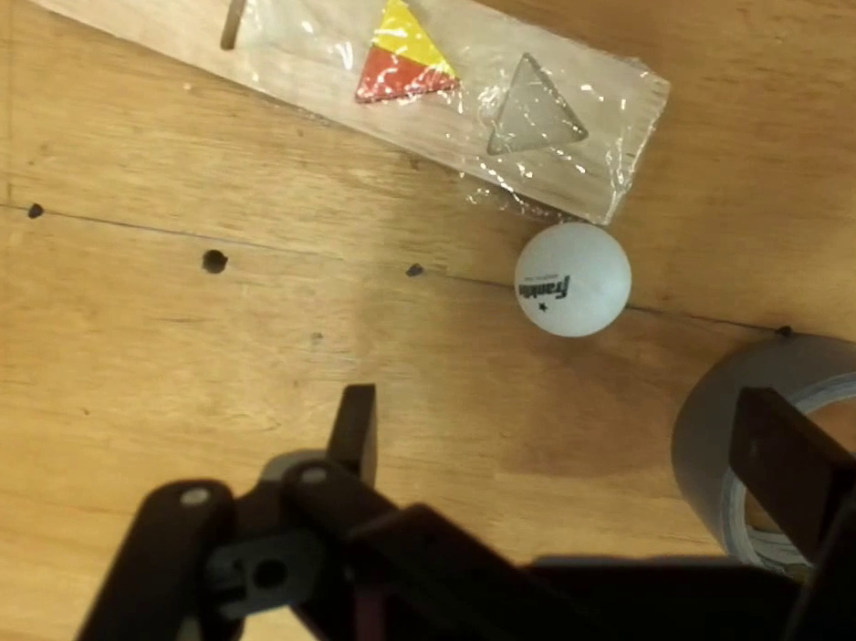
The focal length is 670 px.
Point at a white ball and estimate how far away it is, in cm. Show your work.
Location: (571, 280)
Endpoints: (515, 279), (631, 279)
Span in the image = 631 - 515 = 116 px
Real span ≈ 3.8 cm
Distance from the camera = focal length * real span / span in the image = 670 * 3.8 / 116 = 21.9 cm
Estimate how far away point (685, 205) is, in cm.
24.9
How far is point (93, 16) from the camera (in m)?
0.23
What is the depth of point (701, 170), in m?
0.25
